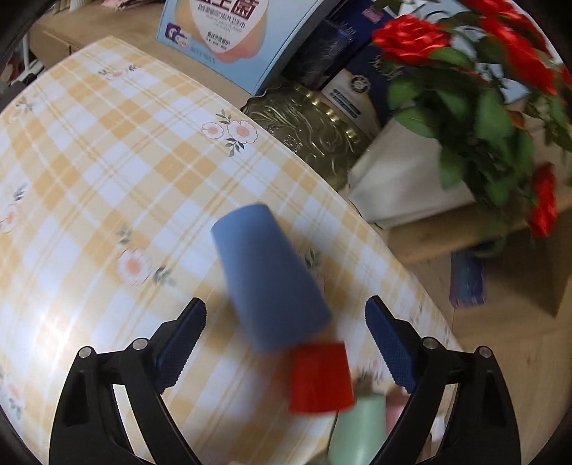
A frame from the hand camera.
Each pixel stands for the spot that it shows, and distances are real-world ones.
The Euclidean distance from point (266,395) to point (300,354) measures 0.059 m.
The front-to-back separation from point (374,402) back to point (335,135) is 0.213 m.
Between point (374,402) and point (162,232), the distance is 0.279 m.
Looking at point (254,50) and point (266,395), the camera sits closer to point (266,395).
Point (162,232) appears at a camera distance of 0.174 m.
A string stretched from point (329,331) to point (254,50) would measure 0.402 m.
